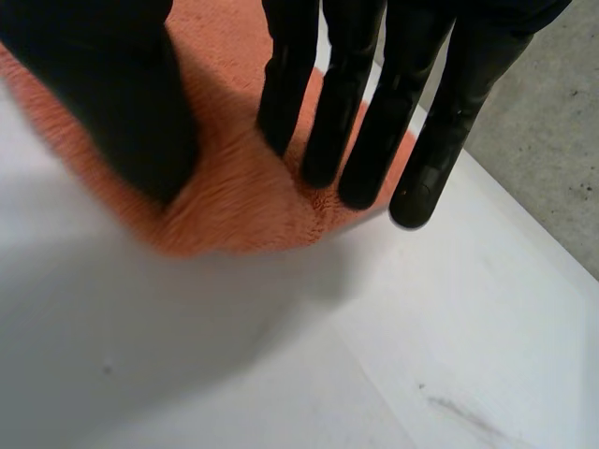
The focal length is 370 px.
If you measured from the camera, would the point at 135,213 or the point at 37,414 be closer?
point at 37,414
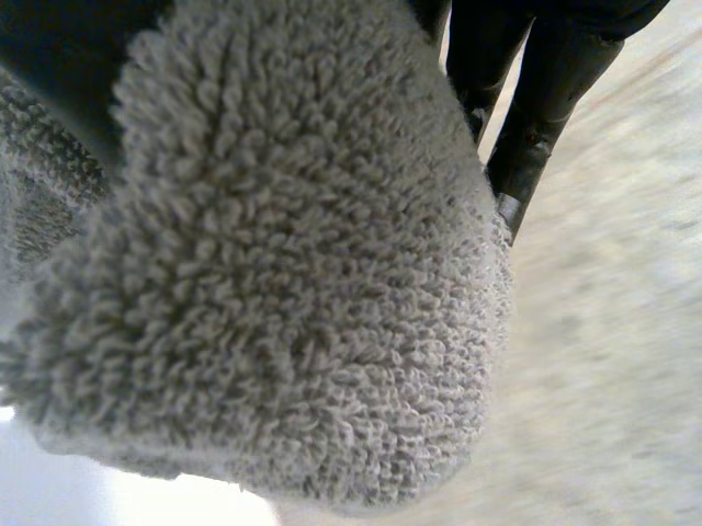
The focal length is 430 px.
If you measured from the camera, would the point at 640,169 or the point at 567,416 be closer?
point at 567,416
